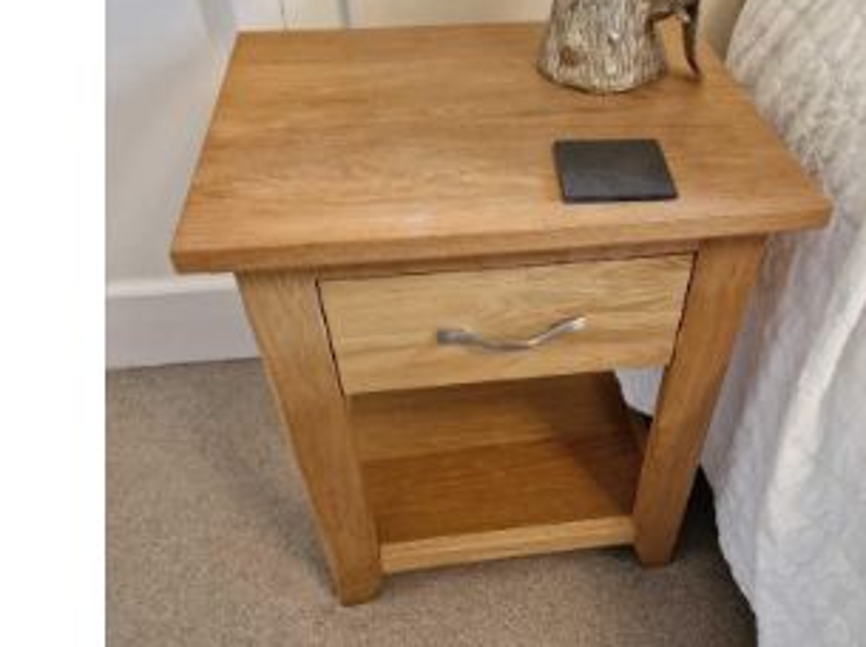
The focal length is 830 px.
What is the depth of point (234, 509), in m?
1.192
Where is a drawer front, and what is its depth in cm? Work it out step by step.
Location: (503, 322)
Edge pixels: (333, 339), (682, 302)
Size in the image = sqrt((682 - 333)^2 + (339 - 302)^2) = 351 px
Actual size: about 31.2 cm
Depth = focal length * actual size / size in the image = 830 * 31.2 / 351 = 73.8 cm
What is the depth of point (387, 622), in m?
1.065
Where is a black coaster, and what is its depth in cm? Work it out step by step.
Location: (614, 171)
Edge pixels: (557, 166), (671, 177)
Size in the image = sqrt((671 - 557)^2 + (177 - 166)^2) = 115 px
Actual size: about 9.4 cm
Depth = focal length * actual size / size in the image = 830 * 9.4 / 115 = 67.8 cm
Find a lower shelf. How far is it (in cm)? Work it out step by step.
Location: (498, 469)
Edge pixels: (364, 478), (640, 458)
Size in the image = sqrt((640 - 364)^2 + (478 - 458)^2) = 277 px
Actual size: about 36.5 cm
Depth = focal length * actual size / size in the image = 830 * 36.5 / 277 = 109.4 cm
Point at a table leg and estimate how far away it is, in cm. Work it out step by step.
Location: (316, 424)
Edge pixels: (273, 273), (367, 600)
Size in the image = sqrt((367 - 273)^2 + (600 - 273)^2) = 340 px
Actual size: about 31.7 cm
Depth = focal length * actual size / size in the image = 830 * 31.7 / 340 = 77.4 cm
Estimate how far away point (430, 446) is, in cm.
112.3
